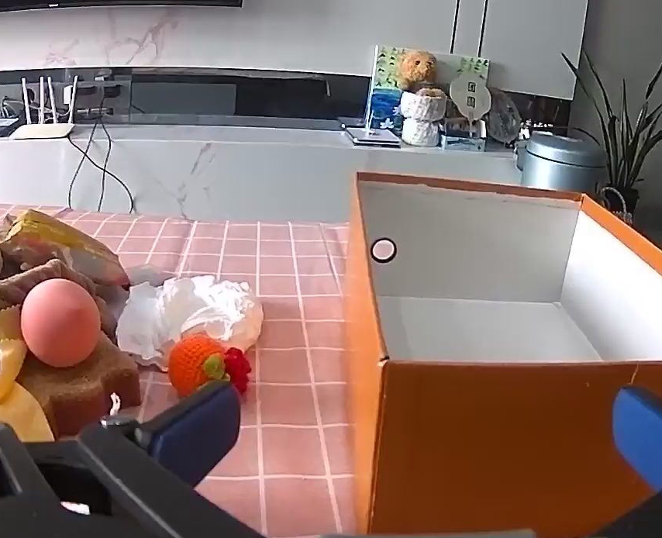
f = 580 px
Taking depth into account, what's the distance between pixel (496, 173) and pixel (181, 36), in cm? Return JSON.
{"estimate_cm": 109.8}
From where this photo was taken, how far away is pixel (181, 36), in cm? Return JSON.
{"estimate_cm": 171.3}
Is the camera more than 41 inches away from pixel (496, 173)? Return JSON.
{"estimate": true}
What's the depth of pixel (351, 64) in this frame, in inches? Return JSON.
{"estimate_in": 71.0}
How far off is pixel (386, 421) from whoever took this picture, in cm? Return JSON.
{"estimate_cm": 22.2}
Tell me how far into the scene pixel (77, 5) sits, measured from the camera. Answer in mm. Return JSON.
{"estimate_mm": 1544}
